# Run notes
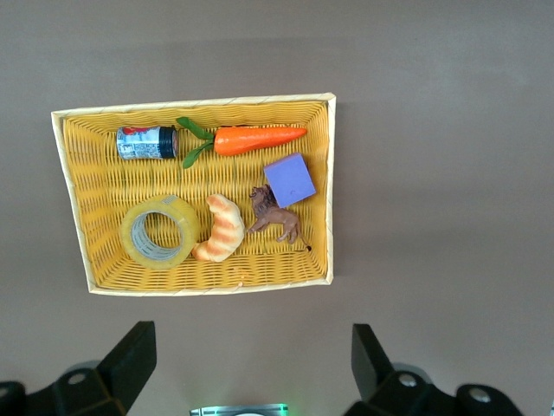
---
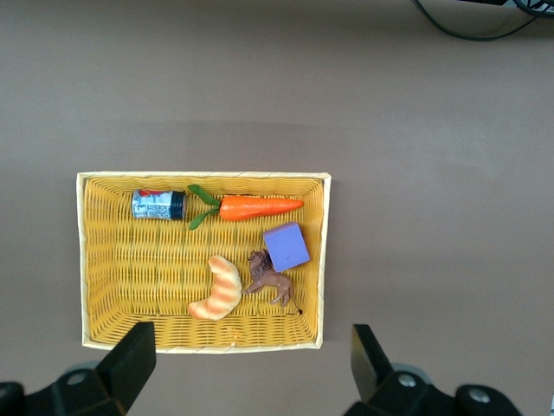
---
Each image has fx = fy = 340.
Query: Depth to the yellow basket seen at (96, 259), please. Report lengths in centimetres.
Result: 54.2
